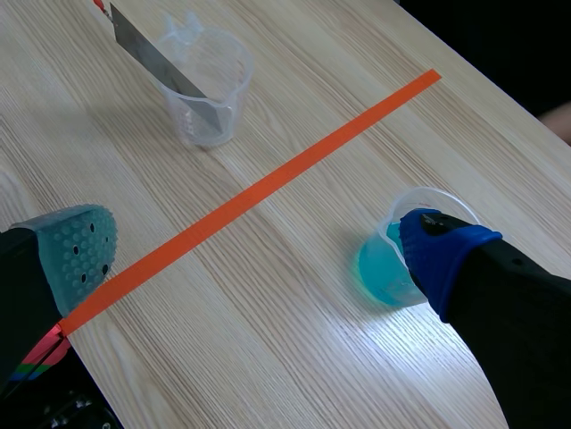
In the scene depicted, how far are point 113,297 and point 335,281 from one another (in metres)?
0.204

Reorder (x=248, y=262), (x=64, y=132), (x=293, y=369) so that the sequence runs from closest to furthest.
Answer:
(x=293, y=369) → (x=248, y=262) → (x=64, y=132)

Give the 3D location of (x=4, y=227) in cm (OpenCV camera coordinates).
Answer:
(-26.2, 1.3, 31.4)

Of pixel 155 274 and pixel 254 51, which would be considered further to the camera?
pixel 254 51

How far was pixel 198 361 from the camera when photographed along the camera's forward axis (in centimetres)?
29.4

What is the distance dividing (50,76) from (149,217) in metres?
0.213

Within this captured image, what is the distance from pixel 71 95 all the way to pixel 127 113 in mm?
64

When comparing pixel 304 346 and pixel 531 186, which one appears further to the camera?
pixel 531 186

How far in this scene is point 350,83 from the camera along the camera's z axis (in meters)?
0.459

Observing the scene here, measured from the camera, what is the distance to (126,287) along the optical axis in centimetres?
30.9

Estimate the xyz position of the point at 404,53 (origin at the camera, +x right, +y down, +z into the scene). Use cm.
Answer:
(16.5, -23.1, 50.2)

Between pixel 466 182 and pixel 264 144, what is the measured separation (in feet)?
0.812

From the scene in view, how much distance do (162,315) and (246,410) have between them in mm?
107

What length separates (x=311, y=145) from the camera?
407 mm

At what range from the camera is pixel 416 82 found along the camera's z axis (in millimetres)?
480

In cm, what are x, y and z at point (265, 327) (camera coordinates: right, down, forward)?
(-2.3, 10.4, 31.5)

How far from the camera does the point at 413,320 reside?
13.38 inches

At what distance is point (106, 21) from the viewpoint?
0.435 m

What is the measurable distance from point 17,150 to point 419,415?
459 millimetres

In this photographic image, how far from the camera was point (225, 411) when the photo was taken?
28.2cm

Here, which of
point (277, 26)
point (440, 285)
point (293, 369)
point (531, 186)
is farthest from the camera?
point (277, 26)

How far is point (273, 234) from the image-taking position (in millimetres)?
354

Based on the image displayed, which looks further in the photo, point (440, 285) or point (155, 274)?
point (155, 274)
